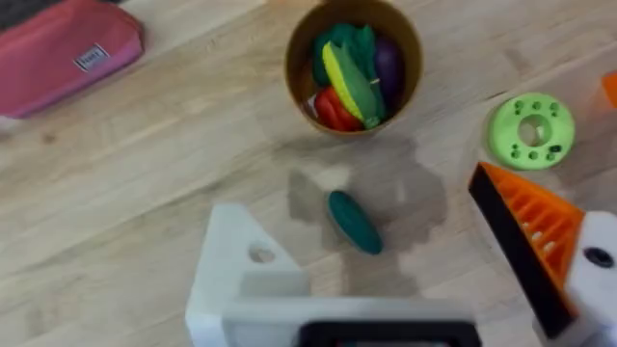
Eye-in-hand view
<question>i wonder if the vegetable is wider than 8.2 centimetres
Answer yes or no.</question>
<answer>no</answer>
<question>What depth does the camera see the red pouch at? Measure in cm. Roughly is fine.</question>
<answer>41</answer>
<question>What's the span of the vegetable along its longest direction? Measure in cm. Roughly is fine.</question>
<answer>9</answer>
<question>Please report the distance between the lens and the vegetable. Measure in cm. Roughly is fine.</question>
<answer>41</answer>
